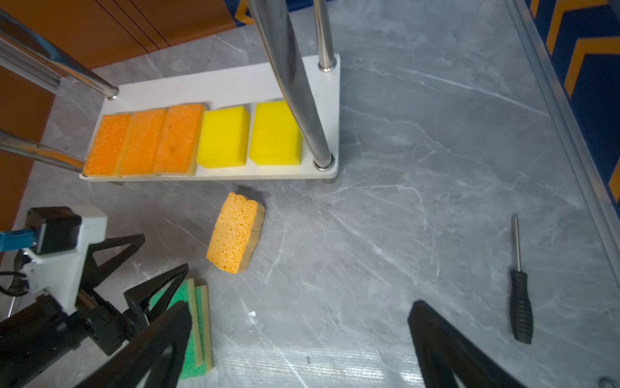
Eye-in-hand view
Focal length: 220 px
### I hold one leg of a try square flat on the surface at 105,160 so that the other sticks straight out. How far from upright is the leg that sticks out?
Roughly 3 deg.

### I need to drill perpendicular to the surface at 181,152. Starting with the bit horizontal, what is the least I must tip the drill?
Roughly 89 deg.

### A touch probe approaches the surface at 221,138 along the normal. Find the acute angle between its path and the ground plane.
Roughly 89 deg.

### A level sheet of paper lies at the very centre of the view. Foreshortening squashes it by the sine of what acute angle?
Roughly 71 deg.

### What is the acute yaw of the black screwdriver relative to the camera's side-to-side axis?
Roughly 82 deg.

